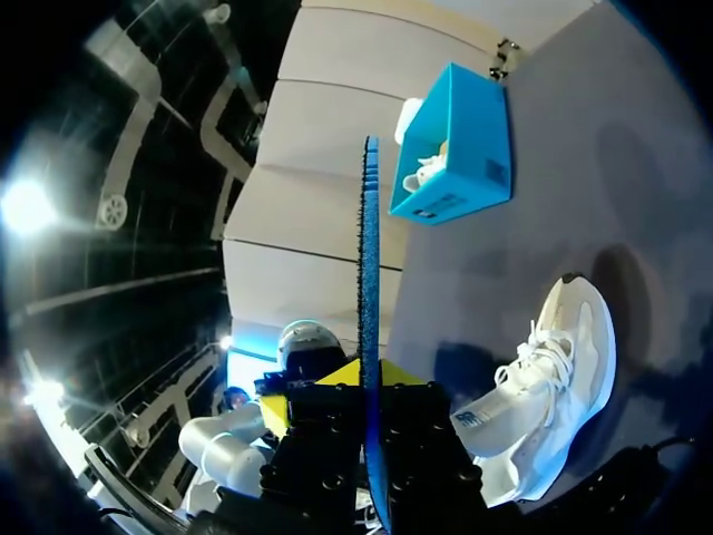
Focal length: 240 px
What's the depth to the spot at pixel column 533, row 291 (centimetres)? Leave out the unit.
28.2

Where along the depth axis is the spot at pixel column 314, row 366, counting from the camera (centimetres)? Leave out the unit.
22.5

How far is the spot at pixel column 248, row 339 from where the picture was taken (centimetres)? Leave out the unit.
184.9

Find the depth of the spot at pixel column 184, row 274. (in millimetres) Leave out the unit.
4175

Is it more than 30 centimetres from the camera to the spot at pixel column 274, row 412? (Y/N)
N

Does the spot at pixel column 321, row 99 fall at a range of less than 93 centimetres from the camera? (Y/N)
N

